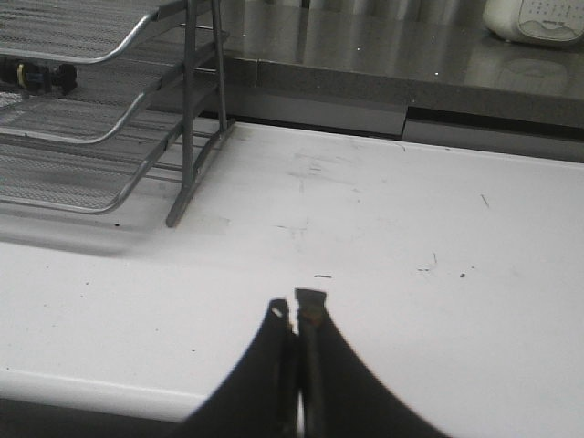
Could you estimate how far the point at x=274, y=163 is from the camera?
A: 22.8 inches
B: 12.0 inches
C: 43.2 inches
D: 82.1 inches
A
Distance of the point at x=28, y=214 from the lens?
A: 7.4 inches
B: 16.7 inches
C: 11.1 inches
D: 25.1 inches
B
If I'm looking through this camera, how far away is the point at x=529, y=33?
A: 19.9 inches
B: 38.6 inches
B
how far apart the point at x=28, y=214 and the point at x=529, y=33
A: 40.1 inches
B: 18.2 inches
A
